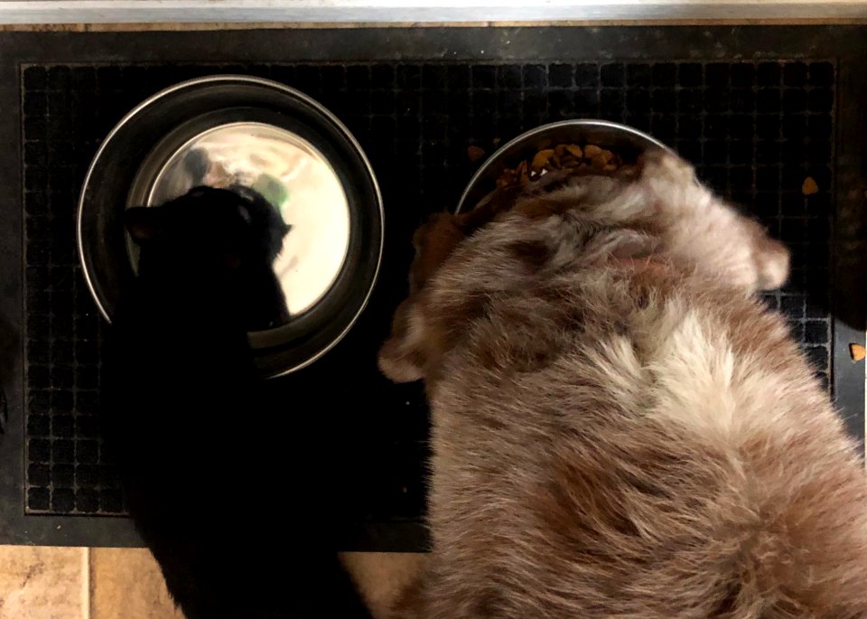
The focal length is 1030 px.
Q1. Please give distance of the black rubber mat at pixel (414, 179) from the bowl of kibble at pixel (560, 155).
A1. 13.9 centimetres

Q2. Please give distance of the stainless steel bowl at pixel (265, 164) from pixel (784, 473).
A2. 51.9 centimetres

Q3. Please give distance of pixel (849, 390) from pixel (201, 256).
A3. 57.7 centimetres

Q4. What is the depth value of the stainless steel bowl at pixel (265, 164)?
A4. 91.5 centimetres

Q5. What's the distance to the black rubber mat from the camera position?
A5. 91.0 centimetres

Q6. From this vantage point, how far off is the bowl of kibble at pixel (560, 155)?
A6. 84.2 centimetres

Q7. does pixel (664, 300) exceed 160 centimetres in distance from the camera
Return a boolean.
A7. false

